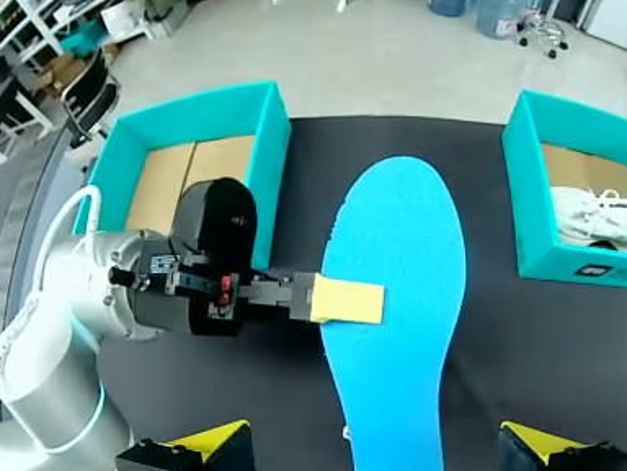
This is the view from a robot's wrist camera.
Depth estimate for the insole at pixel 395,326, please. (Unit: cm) 18.8
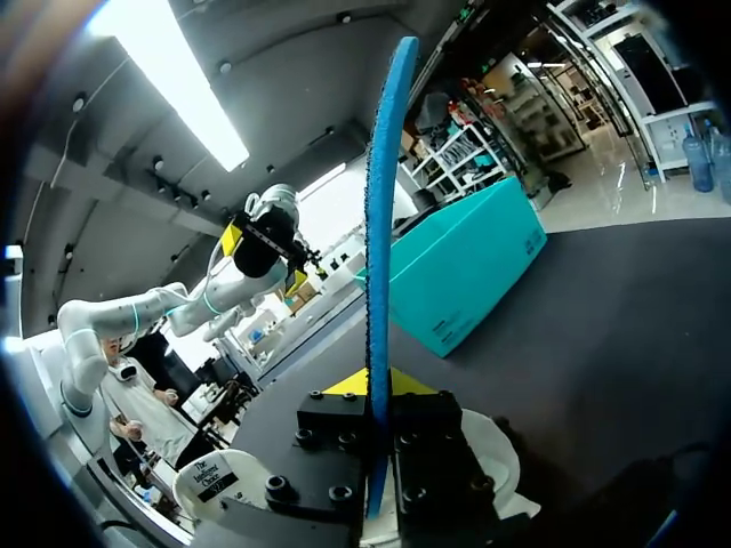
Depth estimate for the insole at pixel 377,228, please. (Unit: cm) 7.1
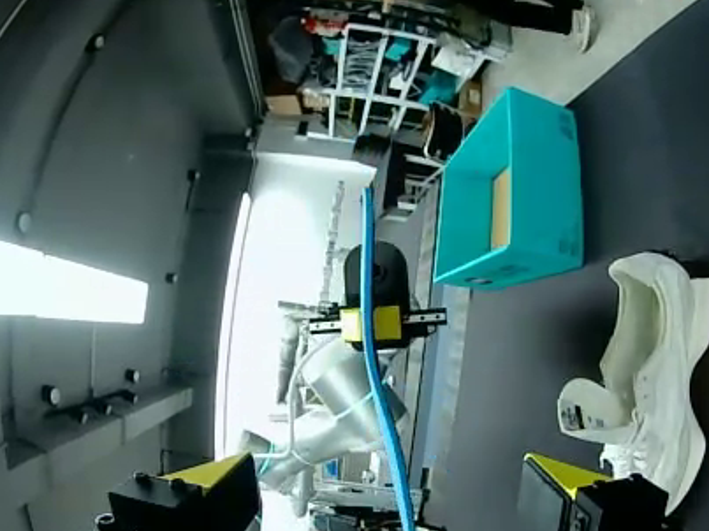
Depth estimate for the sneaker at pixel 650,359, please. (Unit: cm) 23.1
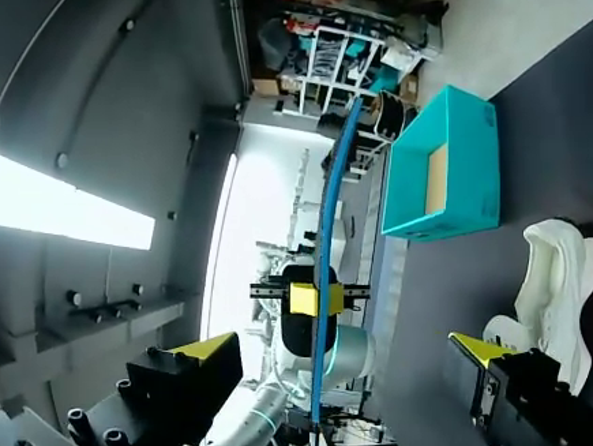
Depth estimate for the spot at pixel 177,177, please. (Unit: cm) 475.1
